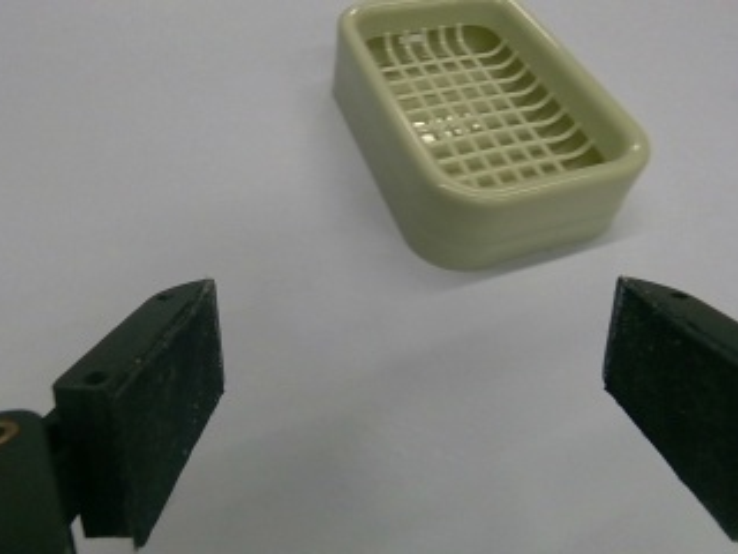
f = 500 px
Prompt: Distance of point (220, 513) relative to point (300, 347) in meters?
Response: 0.050 m.

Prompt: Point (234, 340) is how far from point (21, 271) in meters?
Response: 0.076 m.

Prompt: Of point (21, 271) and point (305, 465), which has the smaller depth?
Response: Point (305, 465).

